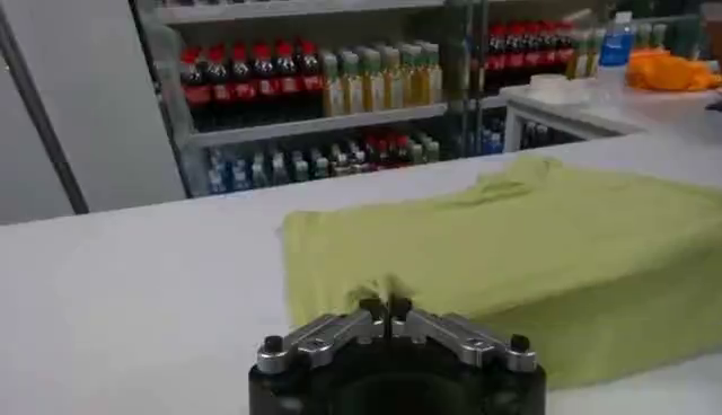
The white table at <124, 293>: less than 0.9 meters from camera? yep
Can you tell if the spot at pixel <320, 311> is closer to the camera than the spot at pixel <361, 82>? yep
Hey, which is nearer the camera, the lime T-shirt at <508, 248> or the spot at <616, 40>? lime T-shirt
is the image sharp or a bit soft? a bit soft and blurry
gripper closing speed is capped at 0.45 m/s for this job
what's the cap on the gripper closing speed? it's capped at 0.45 m/s.
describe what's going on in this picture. a gripper is at a piece of yellow-green fabric on a white table, with shelves of bottled drinks in the background.
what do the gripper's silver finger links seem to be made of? metal
